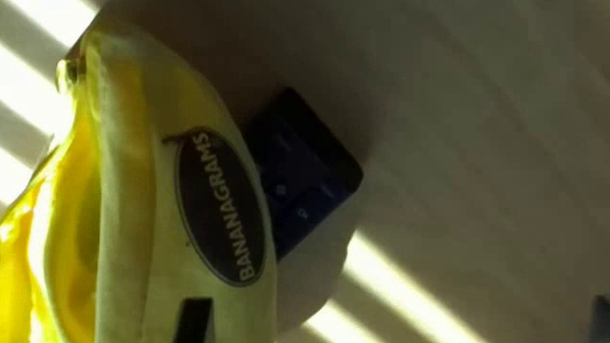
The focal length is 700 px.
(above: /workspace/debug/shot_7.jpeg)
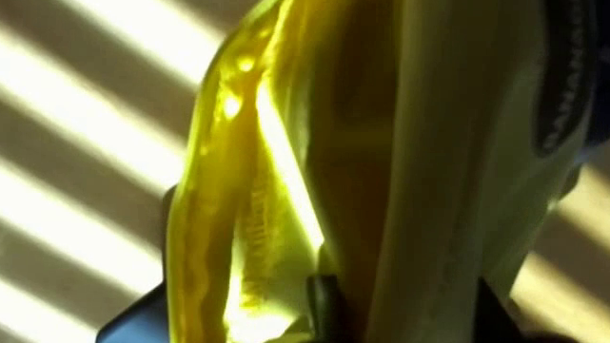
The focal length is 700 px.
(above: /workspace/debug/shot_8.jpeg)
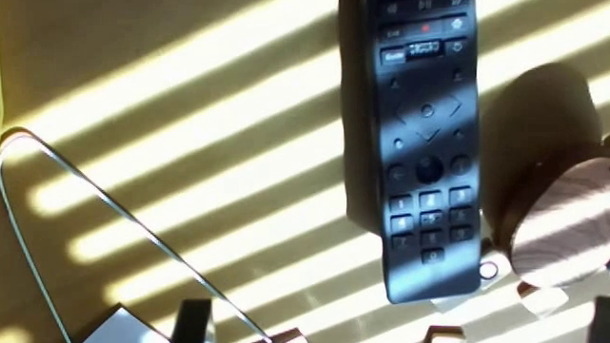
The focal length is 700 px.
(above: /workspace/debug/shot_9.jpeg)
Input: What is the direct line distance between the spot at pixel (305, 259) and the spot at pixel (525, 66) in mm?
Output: about 135 millimetres
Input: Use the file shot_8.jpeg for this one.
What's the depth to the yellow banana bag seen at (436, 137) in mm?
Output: about 129 millimetres
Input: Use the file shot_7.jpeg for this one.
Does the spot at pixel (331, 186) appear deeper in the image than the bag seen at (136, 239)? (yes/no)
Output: yes
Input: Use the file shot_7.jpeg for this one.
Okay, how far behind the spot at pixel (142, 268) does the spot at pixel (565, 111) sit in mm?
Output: about 101 millimetres
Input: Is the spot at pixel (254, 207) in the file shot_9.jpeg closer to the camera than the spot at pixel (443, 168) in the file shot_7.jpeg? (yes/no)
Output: no
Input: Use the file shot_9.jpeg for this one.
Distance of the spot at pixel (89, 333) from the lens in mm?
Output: about 354 millimetres
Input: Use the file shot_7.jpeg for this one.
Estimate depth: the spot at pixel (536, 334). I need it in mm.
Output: about 313 millimetres
